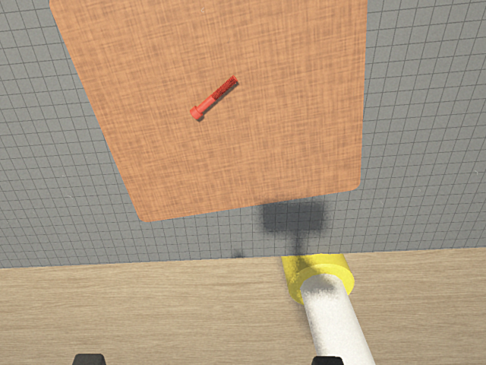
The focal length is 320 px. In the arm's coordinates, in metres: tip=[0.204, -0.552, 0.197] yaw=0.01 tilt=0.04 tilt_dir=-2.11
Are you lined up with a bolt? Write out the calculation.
Bolt: pixel (212, 98)
Spot straight below the gripper: (215, 93)
Error right in the image ~ -0.002 m
Error up in the image ~ -0.005 m
Image right, in the arm's axes = (cos(yaw), sin(yaw)) = (cos(0.01), sin(0.01)) = (1.000, 0.010)
Image up, in the arm's axes = (-sin(yaw), cos(yaw)) = (-0.010, 1.000)
Move = error right * image right + error up * image up = -0.002 * (1.000, 0.010) + (-0.005) * (-0.010, 1.000) = (-0.002, -0.005) m
Goal = tip + move = (0.204, -0.552) + (-0.002, -0.005) = (0.202, -0.557) m
Length of the move = sqrt((-0.002)**2 + (-0.005)**2) = 0.005 m
Lined up (within 0.02 m)? 0.005 < 0.02, so yes
